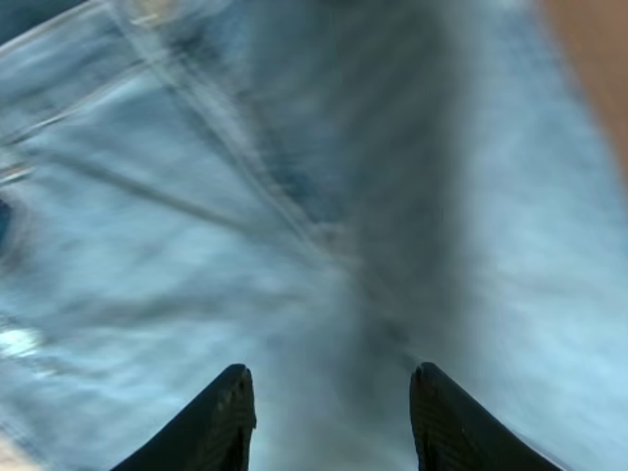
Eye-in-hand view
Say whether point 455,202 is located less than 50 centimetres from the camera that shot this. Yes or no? Yes.
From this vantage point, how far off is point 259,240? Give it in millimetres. Approx. 274 millimetres.
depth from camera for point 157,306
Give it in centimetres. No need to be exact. Approx. 26 centimetres.
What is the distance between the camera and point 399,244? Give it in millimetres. Approx. 300 millimetres.
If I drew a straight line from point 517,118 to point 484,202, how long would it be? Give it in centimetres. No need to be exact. Approx. 7 centimetres.
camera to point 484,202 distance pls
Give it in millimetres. Approx. 314 millimetres.
